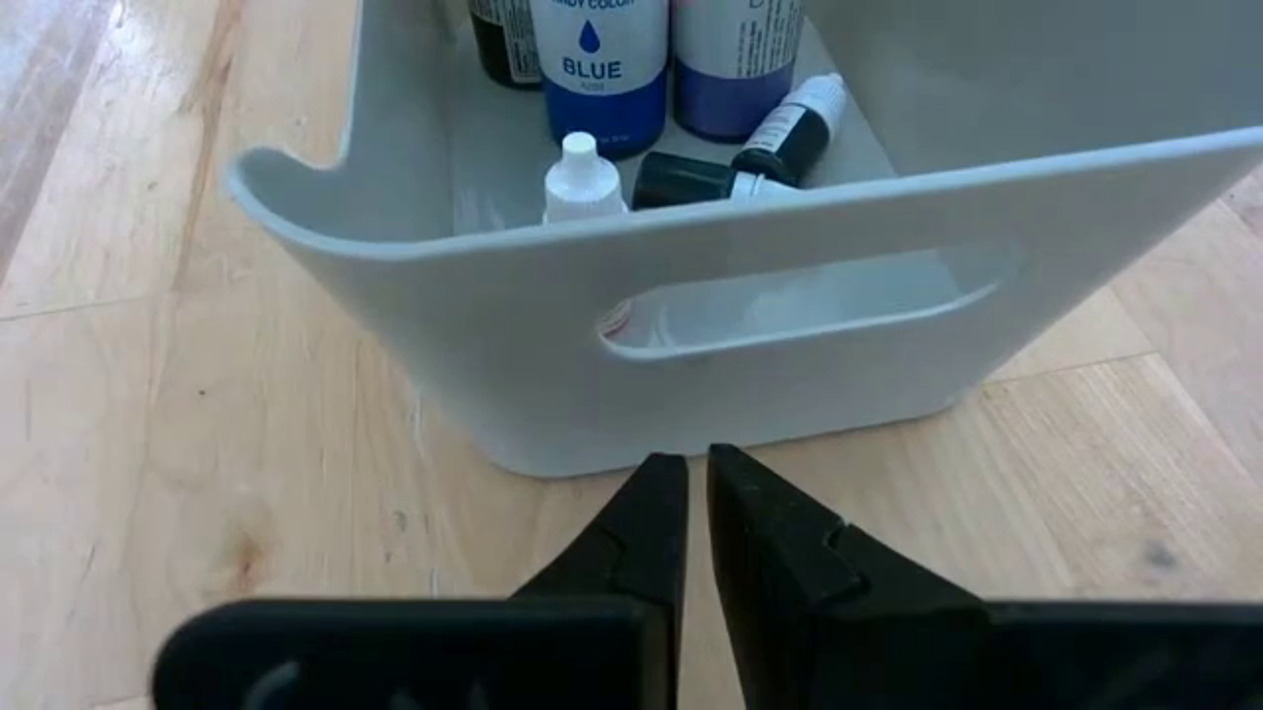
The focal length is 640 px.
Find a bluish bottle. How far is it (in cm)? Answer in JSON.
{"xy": [602, 40], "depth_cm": 15.3}
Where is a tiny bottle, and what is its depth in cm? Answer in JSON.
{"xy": [782, 150], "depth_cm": 16.2}
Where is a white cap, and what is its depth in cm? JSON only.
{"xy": [817, 95], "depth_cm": 17.3}
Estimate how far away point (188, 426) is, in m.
0.146
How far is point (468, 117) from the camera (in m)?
0.198
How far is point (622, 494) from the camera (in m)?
0.085
